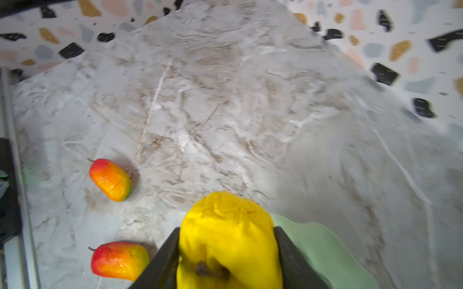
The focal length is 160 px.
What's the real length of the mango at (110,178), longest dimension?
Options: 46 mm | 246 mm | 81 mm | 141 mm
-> 81 mm
